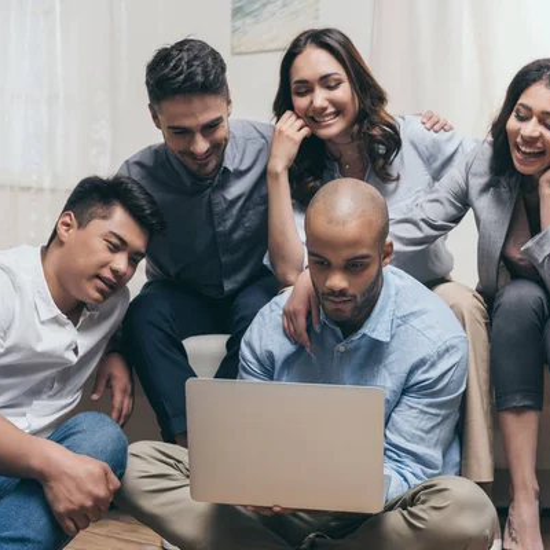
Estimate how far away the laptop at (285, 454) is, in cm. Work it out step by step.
Opposite edges: (187, 441), (383, 451)
Physical size: about 29.4 cm
Size in the image = sqrt((383 - 187)^2 + (451 - 441)^2) = 196 px
Focal length: about 920 px
Distance = focal length * physical size / size in the image = 920 * 29.4 / 196 = 138.0 cm
